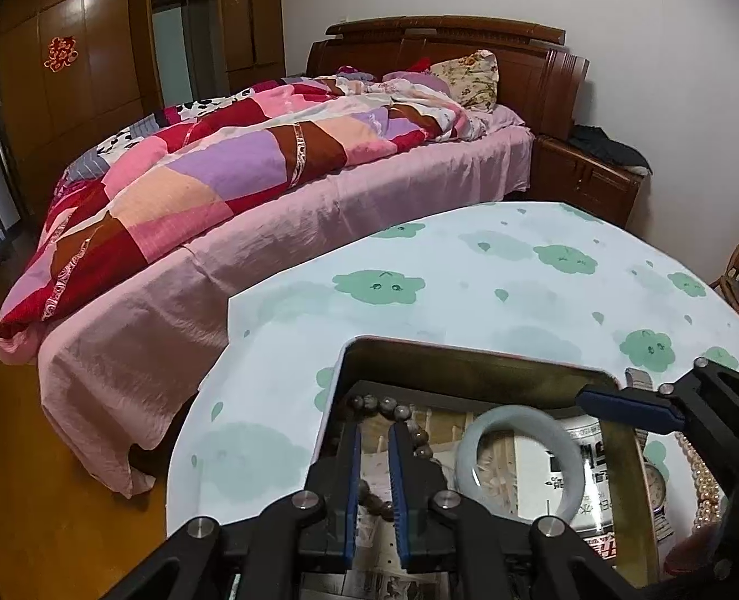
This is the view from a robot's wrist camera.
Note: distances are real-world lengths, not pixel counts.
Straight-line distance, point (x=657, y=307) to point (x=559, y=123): 150.8 cm.
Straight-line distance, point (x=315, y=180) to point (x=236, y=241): 27.3 cm.
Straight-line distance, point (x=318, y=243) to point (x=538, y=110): 136.4 cm.
